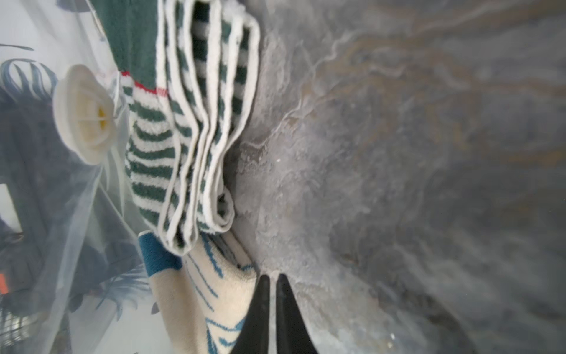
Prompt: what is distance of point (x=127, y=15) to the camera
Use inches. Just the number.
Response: 5.2

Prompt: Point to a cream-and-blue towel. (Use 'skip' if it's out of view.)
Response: (x=199, y=294)

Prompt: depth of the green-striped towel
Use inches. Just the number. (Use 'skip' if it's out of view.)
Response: 4.8

